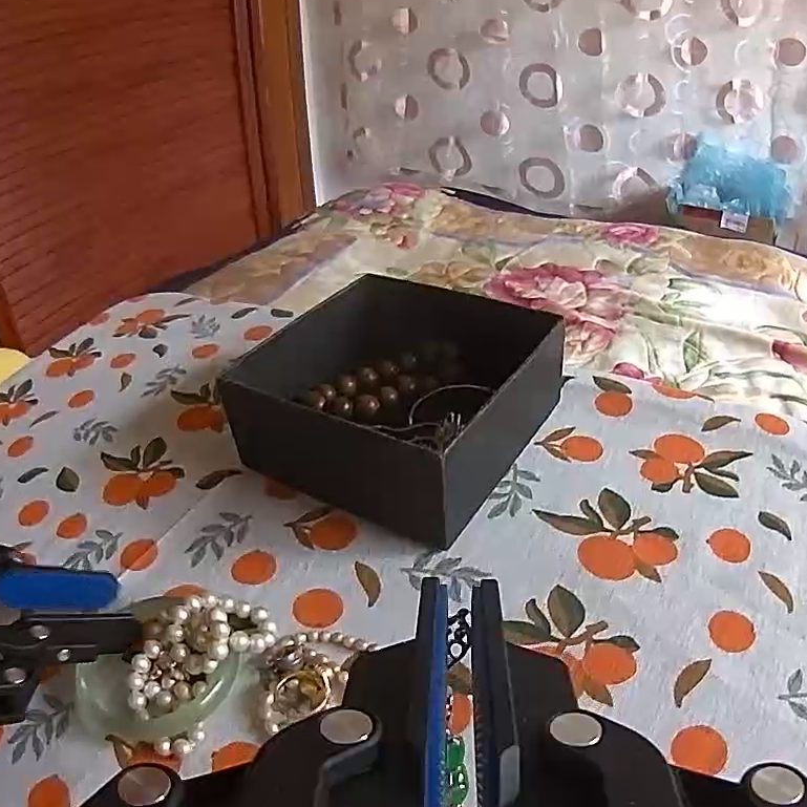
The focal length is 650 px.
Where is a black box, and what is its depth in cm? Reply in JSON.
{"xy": [423, 493], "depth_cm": 26.1}
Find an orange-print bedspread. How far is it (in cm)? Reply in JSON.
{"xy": [750, 583], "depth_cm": 25.6}
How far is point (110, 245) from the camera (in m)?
1.00
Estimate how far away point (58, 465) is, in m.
0.33
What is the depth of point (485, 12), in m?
1.74
